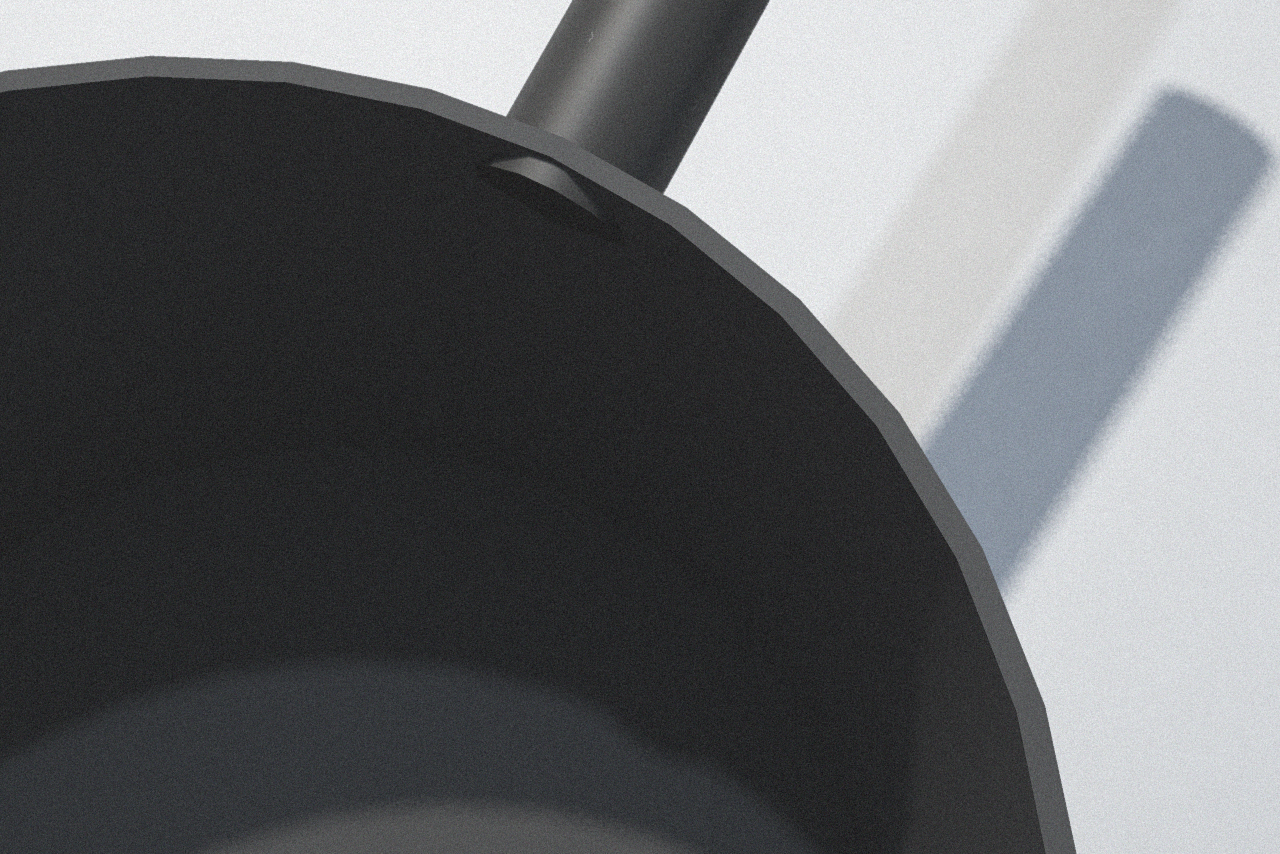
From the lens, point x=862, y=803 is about 25.2 cm away.
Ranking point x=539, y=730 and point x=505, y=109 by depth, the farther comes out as point x=505, y=109.
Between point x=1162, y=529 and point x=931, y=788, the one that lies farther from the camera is point x=1162, y=529.
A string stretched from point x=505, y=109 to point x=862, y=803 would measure 15.8 cm.
